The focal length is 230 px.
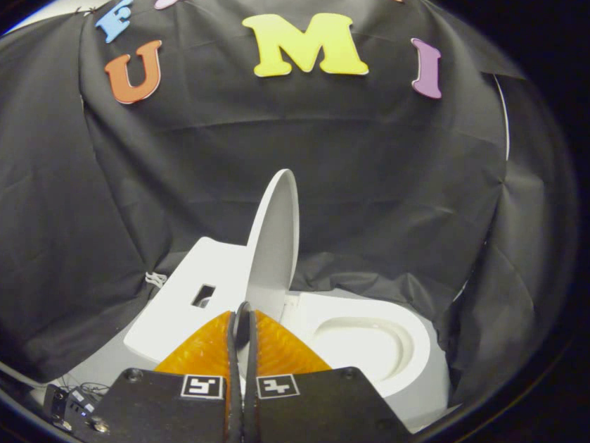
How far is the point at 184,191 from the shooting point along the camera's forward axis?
3.303 ft

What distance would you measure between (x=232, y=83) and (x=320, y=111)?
34.1cm

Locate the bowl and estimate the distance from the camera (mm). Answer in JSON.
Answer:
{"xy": [361, 348], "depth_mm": 452}

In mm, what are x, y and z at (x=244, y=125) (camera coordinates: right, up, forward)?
(-175, 419, 777)

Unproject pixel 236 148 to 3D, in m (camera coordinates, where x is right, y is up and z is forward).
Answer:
(-0.222, 0.338, 0.843)

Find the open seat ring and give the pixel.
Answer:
(422, 341)

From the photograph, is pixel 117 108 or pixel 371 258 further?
pixel 371 258

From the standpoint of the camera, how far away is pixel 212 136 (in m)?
0.813

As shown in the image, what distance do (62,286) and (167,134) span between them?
103.0 cm

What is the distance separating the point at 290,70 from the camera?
0.612 meters

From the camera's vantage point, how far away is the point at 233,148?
84.6 cm

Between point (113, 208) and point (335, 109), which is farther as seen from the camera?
point (113, 208)

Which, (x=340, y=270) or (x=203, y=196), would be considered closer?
(x=203, y=196)

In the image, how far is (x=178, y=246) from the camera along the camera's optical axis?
1279 mm

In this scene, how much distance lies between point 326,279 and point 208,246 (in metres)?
0.890

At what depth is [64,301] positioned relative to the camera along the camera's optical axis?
60.9 cm

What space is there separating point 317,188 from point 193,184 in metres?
0.570

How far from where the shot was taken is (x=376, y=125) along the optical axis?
721 millimetres

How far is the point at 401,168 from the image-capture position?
32.17 inches
